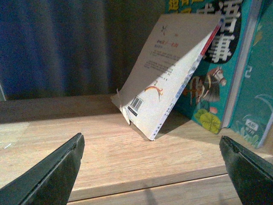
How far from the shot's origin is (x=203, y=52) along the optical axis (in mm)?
235

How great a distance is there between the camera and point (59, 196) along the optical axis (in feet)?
0.256

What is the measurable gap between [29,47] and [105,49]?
0.661ft

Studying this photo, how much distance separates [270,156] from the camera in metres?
0.228

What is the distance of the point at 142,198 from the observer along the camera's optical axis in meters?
0.213

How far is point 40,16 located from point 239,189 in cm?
52.6

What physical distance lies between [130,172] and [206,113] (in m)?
0.161

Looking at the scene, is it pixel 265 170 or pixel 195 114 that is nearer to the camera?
pixel 265 170

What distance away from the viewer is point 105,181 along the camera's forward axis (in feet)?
0.637

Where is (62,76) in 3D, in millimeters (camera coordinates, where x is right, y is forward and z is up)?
(-219, 502, 84)

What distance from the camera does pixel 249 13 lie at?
0.675 feet

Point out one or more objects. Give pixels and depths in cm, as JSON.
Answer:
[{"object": "slim book", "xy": [256, 102], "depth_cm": 23.6}, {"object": "thin paperback", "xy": [170, 77], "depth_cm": 25.9}]

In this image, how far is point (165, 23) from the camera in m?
0.307

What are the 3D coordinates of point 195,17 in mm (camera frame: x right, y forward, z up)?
(91, 259, 134)

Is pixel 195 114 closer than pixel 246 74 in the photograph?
No

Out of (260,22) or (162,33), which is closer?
(260,22)

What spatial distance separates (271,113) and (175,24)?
0.195 meters

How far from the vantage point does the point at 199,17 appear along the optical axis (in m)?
0.254
